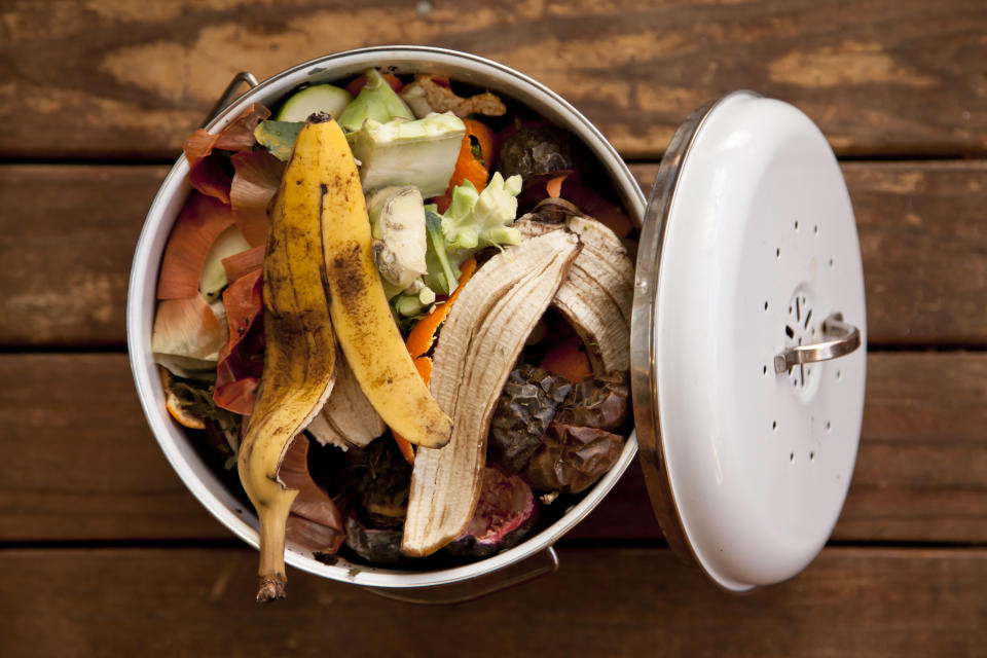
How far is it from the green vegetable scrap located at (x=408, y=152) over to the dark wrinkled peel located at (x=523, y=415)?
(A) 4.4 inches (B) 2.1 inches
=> (A)
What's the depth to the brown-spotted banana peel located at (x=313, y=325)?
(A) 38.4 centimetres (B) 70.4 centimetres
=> (A)
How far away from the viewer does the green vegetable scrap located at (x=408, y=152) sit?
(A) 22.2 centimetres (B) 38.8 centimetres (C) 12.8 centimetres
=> (B)
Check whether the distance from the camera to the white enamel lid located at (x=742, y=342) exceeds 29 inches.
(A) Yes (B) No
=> (B)
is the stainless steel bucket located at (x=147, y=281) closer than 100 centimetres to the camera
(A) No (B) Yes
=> (B)
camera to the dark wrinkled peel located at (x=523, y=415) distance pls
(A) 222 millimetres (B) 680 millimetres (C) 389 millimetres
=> (C)
